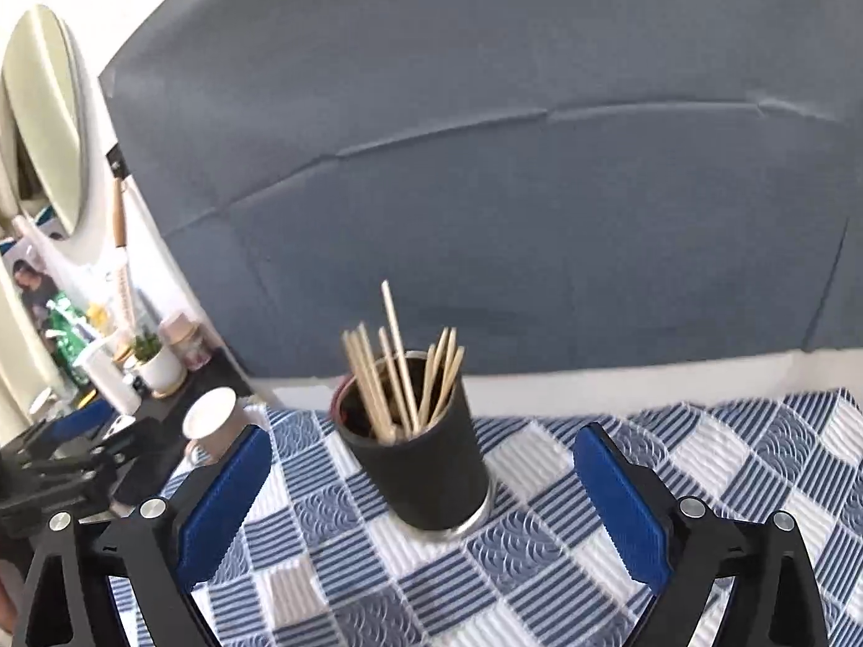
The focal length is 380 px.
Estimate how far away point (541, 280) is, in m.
0.38
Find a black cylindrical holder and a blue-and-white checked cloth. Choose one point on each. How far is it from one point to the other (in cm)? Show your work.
Black cylindrical holder: at (434, 481), depth ≈ 28.2 cm
Blue-and-white checked cloth: at (337, 615), depth ≈ 28.3 cm
Gap across the image ≈ 18.2 cm
Depth gap = 28.3 - 28.2 = 0.1 cm
Straight-line distance = √(gap across the image² + depth gap²) = √(18.2² + 0.1²) = 18.2 cm
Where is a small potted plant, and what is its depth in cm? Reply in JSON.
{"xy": [158, 364], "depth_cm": 54.3}
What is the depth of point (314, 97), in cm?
32.3
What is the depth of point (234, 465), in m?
0.09
